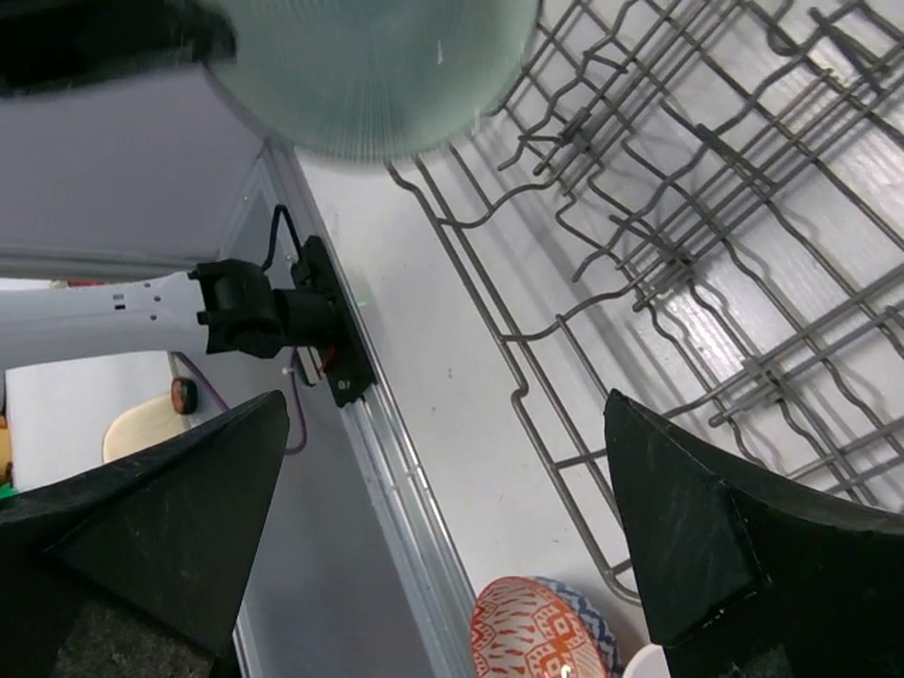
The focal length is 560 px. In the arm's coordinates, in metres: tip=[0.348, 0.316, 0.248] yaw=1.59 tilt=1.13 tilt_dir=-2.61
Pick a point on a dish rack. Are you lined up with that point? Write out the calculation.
Dish rack: at (667, 226)
Spot straight below the gripper: (753, 376)
Offset right in the image ≈ -0.049 m
Offset up in the image ≈ 0.091 m
Image right, in the arm's axes = (cos(yaw), sin(yaw)) = (cos(1.59), sin(1.59)) = (-0.019, 1.000)
Image up, in the arm's axes = (-sin(yaw), cos(yaw)) = (-1.000, -0.019)
Move = offset right · image right + offset up · image up = -0.049 · (-0.019, 1.000) + 0.091 · (-1.000, -0.019) = (-0.090, -0.051) m
New position = tip + move = (0.348, 0.316) + (-0.090, -0.051) = (0.258, 0.265) m
Length of the move = √((-0.090)² + (-0.051)²) = 0.103 m
Lined up (within 0.02 m)? 0.103 ≥ 0.02, so no
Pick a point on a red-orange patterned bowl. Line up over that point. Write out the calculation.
Red-orange patterned bowl: at (528, 634)
Spot straight below the gripper: (753, 376)
Offset right in the image ≈ -0.155 m
Offset up in the image ≈ -0.195 m
Image right, in the arm's axes = (cos(yaw), sin(yaw)) = (cos(1.59), sin(1.59)) = (-0.019, 1.000)
Image up, in the arm's axes = (-sin(yaw), cos(yaw)) = (-1.000, -0.019)
Move = offset right · image right + offset up · image up = -0.155 · (-0.019, 1.000) + (-0.195) · (-1.000, -0.019) = (0.198, -0.151) m
New position = tip + move = (0.348, 0.316) + (0.198, -0.151) = (0.546, 0.165) m
Length of the move = √(0.198² + (-0.151)²) = 0.249 m
Lined up already (within 0.02 m)? 0.249 ≥ 0.02, so no
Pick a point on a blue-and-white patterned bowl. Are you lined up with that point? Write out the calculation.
Blue-and-white patterned bowl: at (595, 622)
Spot straight below the gripper: (753, 376)
Offset right in the image ≈ -0.083 m
Offset up in the image ≈ -0.153 m
Image right, in the arm's axes = (cos(yaw), sin(yaw)) = (cos(1.59), sin(1.59)) = (-0.019, 1.000)
Image up, in the arm's axes = (-sin(yaw), cos(yaw)) = (-1.000, -0.019)
Move = offset right · image right + offset up · image up = -0.083 · (-0.019, 1.000) + (-0.153) · (-1.000, -0.019) = (0.155, -0.080) m
New position = tip + move = (0.348, 0.316) + (0.155, -0.080) = (0.503, 0.236) m
Length of the move = √(0.155² + (-0.080)²) = 0.174 m
Lined up (within 0.02 m)? 0.174 ≥ 0.02, so no
